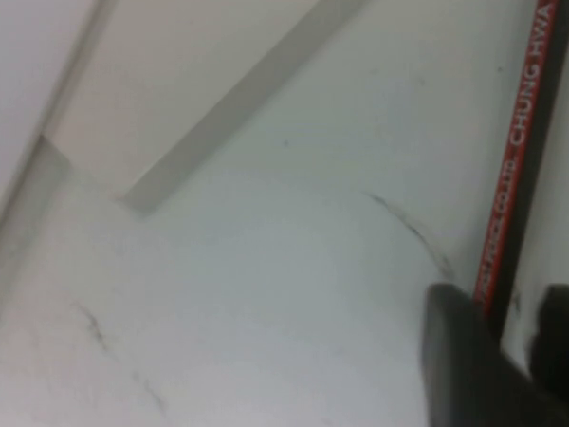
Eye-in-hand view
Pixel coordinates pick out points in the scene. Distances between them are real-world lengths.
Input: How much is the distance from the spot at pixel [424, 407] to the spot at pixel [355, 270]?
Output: Around 6.0 centimeters
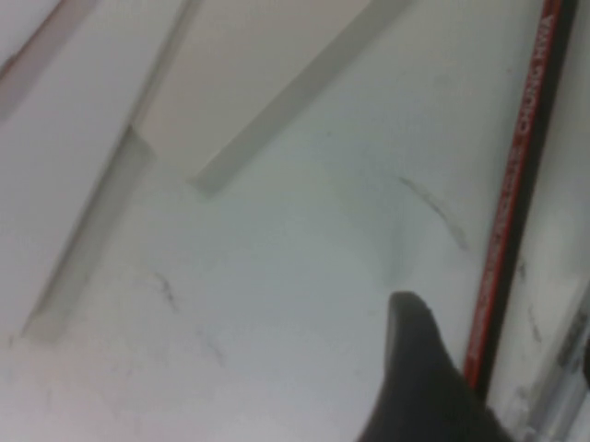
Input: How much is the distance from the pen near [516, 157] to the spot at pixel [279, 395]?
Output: Around 8.8 centimeters
